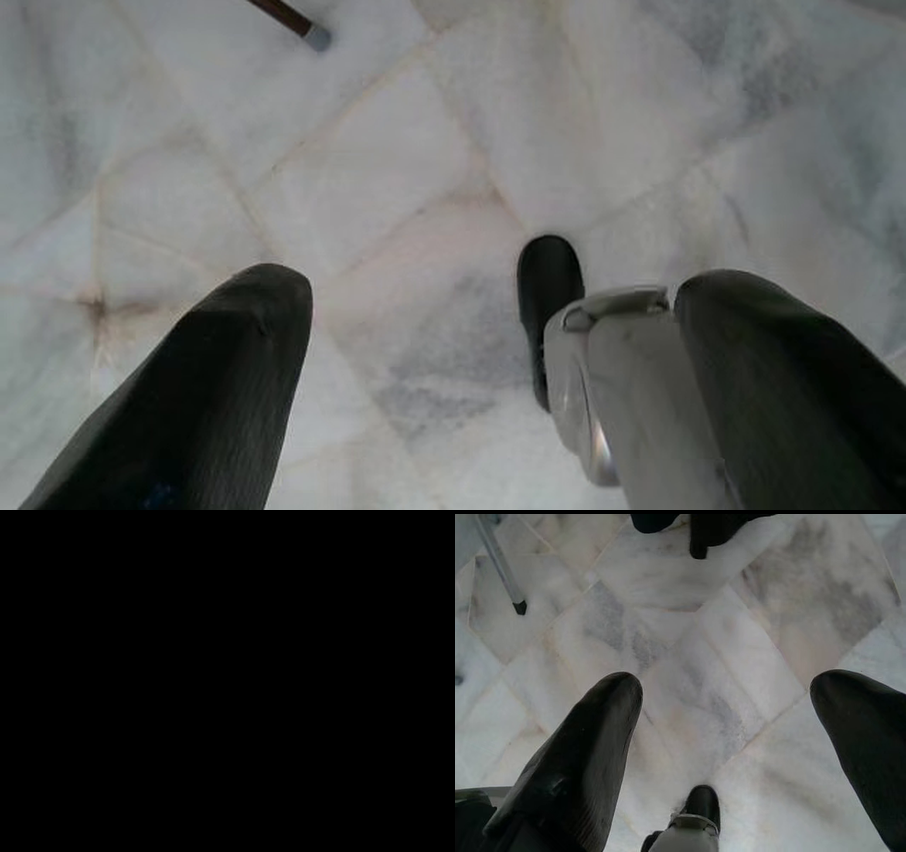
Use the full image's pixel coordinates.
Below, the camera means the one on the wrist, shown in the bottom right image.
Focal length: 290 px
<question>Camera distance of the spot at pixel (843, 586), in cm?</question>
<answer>65.0 centimetres.</answer>
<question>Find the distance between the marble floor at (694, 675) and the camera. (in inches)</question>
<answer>26.1 inches.</answer>
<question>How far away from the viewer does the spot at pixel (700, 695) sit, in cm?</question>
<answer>65.4 centimetres.</answer>
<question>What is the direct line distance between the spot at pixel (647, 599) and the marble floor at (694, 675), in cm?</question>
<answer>22.9 centimetres.</answer>
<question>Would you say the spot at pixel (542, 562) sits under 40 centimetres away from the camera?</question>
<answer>No.</answer>
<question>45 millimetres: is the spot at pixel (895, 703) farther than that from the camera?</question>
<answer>Yes.</answer>
